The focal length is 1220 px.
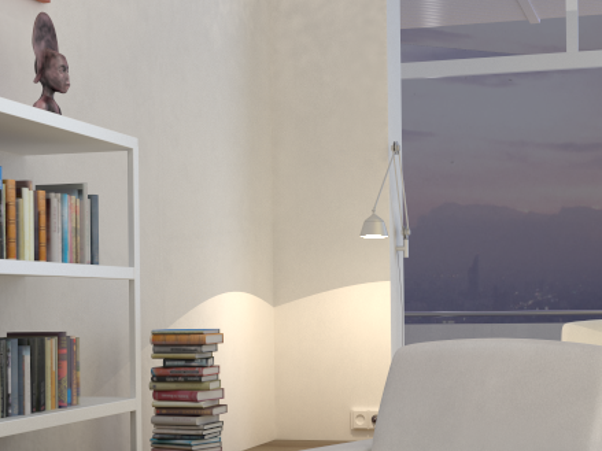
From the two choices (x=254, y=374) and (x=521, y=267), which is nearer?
(x=254, y=374)

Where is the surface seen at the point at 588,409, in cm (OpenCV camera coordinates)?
(67, 43, 279)

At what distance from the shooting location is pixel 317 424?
23.2ft

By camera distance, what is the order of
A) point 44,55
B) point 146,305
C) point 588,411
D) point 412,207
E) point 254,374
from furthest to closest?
point 412,207
point 254,374
point 146,305
point 44,55
point 588,411

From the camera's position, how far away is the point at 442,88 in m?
14.5

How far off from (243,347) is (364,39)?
1.93m

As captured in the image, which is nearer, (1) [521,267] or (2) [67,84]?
(2) [67,84]

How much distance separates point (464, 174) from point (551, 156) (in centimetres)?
129

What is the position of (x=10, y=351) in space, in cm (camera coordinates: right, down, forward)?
(-86, 38, 365)

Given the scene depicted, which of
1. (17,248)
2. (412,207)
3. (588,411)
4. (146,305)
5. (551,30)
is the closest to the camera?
(588,411)

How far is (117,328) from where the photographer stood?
5.22 metres

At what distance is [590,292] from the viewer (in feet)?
49.7

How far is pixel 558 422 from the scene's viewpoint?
282cm

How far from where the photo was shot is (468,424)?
295 centimetres

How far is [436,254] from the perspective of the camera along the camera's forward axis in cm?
1434

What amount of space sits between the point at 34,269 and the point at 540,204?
11.9 m

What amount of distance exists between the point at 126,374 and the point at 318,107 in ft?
8.10

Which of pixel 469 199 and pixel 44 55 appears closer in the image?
pixel 44 55

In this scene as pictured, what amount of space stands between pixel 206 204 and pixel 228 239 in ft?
1.12

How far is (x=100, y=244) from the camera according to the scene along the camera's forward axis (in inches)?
201

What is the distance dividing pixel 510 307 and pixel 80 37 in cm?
1042

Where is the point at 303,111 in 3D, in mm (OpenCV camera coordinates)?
(19, -665, 7199)

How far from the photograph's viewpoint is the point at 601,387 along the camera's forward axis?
2814mm
